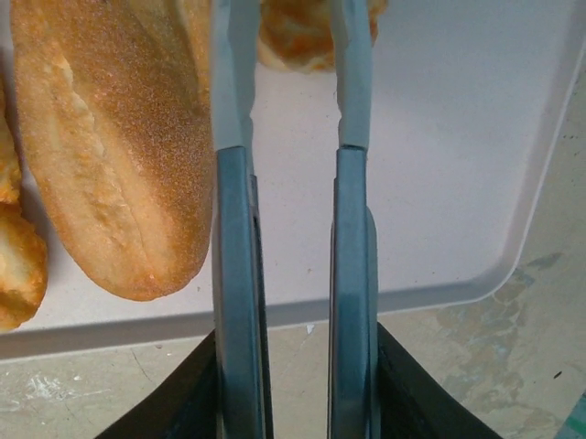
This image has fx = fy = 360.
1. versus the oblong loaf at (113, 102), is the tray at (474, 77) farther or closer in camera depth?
farther
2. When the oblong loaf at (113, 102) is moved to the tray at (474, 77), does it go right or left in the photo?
right
